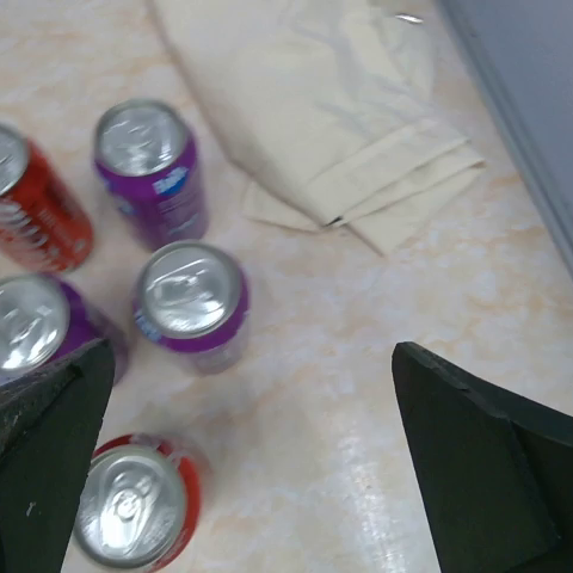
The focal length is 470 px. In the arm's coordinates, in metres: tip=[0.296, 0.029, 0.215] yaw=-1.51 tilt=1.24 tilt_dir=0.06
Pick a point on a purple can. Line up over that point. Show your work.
Purple can: pixel (145, 149)
Spot straight below the gripper: (257, 418)
Gap right in the image ~ -0.066 m
Gap up in the image ~ 0.140 m
Image right, in the arm's axes = (cos(yaw), sin(yaw)) = (cos(-1.51), sin(-1.51)) = (0.061, -0.998)
Image up, in the arm's axes = (-sin(yaw), cos(yaw)) = (0.998, 0.061)
Move = gap right * image right + gap up * image up = -0.066 * (0.061, -0.998) + 0.140 * (0.998, 0.061) = (0.136, 0.074) m
New position = tip + move = (0.296, 0.029) + (0.136, 0.074) = (0.432, 0.103) m
Length of the move = sqrt(0.136**2 + 0.074**2) = 0.155 m
Lined up before the move (within 0.02 m)? 0.155 >= 0.02, so no
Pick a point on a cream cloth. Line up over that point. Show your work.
Cream cloth: pixel (312, 88)
Spot straight below the gripper: (257, 418)
Gap right in the image ~ 0.043 m
Gap up in the image ~ 0.251 m
Image right, in the arm's axes = (cos(yaw), sin(yaw)) = (cos(-1.51), sin(-1.51)) = (0.061, -0.998)
Image up, in the arm's axes = (-sin(yaw), cos(yaw)) = (0.998, 0.061)
Move = gap right * image right + gap up * image up = 0.043 * (0.061, -0.998) + 0.251 * (0.998, 0.061) = (0.253, -0.028) m
New position = tip + move = (0.296, 0.029) + (0.253, -0.028) = (0.549, 0.001) m
Length of the move = sqrt(0.253**2 + (-0.028)**2) = 0.255 m
Lined up before the move (within 0.02 m)? 0.255 >= 0.02, so no
